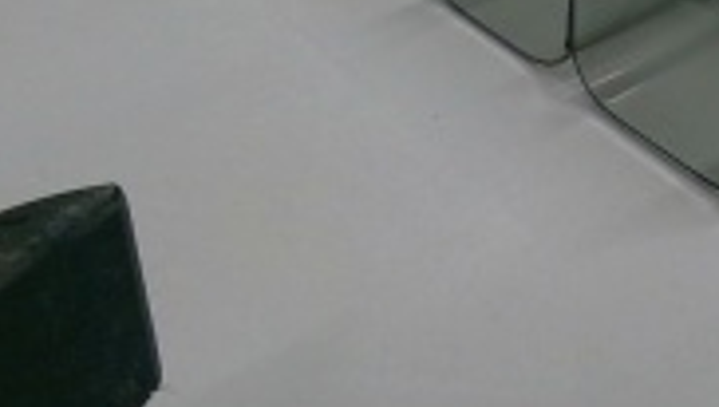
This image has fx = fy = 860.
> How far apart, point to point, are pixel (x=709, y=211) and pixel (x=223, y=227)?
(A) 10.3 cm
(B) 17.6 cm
(A)
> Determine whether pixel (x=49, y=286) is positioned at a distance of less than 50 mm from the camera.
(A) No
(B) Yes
(A)
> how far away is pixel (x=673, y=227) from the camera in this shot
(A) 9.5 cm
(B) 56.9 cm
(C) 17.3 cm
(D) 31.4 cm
(C)
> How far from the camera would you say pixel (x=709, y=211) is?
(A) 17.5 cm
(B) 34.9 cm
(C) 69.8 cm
(A)
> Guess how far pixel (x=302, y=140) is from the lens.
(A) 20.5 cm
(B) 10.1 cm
(A)
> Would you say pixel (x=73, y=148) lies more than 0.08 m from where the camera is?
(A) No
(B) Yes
(B)
